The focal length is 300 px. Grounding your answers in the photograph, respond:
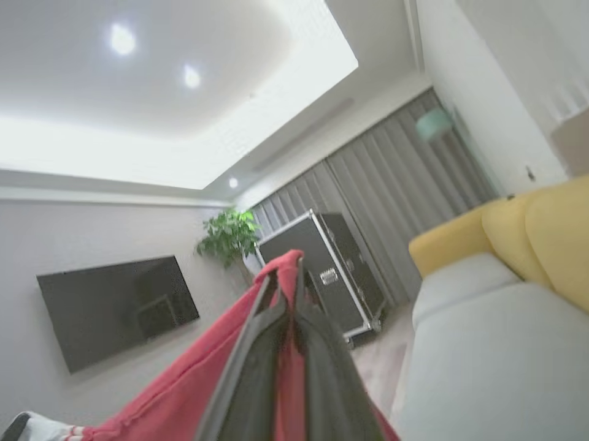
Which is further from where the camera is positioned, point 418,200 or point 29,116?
point 418,200

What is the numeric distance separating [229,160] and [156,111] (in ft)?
3.657

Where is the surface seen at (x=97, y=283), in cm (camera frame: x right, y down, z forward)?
(-154.4, 49.2, 229.1)

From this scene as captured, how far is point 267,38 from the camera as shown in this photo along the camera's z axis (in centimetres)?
239.7

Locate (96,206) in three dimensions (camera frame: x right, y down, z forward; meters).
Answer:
(-1.820, -0.128, 2.730)

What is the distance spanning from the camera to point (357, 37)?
8.633 ft

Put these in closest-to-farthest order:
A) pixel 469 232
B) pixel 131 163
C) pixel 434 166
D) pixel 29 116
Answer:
pixel 29 116 < pixel 469 232 < pixel 131 163 < pixel 434 166

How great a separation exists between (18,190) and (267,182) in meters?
2.693

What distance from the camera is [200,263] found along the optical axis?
11.357 ft

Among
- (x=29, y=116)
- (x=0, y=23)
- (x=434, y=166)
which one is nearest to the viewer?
(x=0, y=23)

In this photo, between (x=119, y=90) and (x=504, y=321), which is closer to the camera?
(x=504, y=321)

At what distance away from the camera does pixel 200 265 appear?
344.1 cm

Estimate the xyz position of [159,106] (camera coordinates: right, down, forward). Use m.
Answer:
(-1.113, -0.944, 2.539)

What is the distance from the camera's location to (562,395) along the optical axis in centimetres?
54.2

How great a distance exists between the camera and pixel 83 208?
261.1 cm

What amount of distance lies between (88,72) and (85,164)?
83.4 cm

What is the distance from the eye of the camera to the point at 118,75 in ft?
6.901

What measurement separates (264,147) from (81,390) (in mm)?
2908

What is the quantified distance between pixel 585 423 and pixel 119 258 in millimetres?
2993

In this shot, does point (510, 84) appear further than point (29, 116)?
No

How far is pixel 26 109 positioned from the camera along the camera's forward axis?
198.2cm

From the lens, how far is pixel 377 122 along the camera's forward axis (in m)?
3.669

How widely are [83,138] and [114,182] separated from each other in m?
0.450
